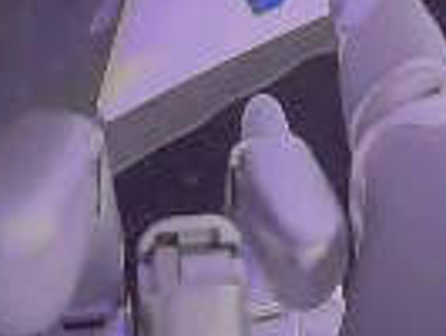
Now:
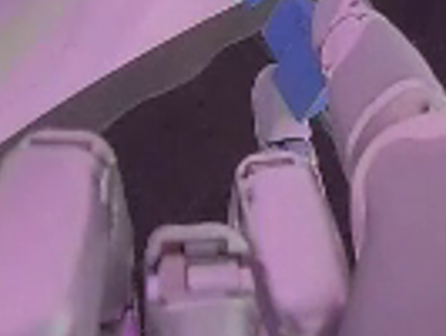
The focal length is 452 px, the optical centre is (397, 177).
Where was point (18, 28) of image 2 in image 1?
out of view
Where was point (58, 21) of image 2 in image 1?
out of view
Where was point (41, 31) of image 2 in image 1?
out of view
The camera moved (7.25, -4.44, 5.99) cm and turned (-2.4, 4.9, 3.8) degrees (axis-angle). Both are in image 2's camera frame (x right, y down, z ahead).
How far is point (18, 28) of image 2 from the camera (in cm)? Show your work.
In image 1: out of view, so can't triangulate
Depth ≈ 11.9 cm
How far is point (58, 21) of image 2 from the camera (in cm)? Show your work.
In image 1: out of view, so can't triangulate
Depth ≈ 13.9 cm
